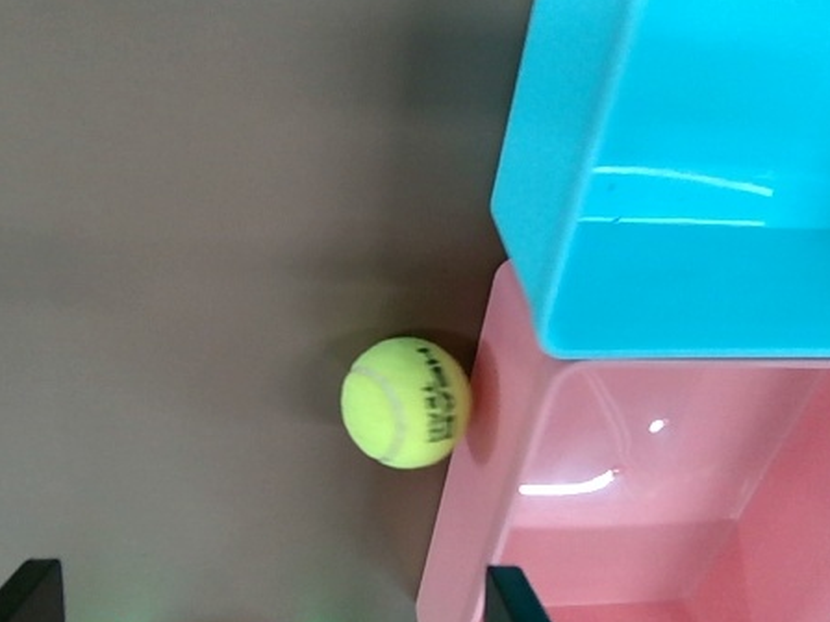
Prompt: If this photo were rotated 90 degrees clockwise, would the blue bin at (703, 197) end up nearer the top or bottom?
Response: Bottom.

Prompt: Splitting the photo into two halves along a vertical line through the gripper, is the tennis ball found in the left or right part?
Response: Right.

